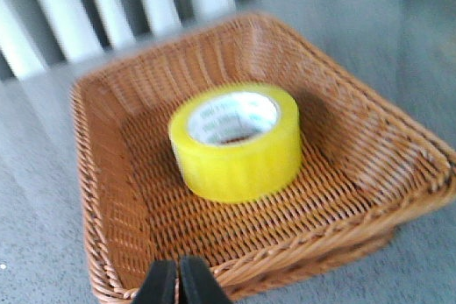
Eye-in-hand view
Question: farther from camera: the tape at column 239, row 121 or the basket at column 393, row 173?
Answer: the tape

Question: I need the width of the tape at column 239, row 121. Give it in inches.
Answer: roughly 4.1 in

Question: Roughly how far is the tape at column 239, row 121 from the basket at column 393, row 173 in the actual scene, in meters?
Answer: roughly 0.152 m

